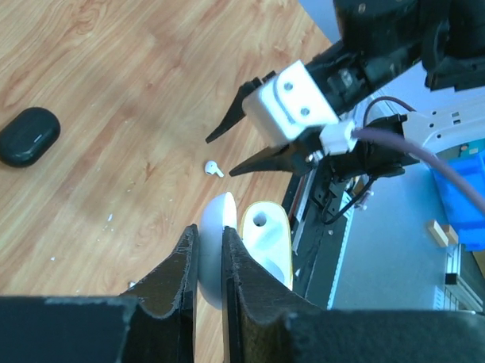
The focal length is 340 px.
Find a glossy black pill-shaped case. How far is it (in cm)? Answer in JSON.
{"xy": [29, 135], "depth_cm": 31.8}
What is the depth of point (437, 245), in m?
0.836
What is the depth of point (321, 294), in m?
0.545
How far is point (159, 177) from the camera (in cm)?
41.8
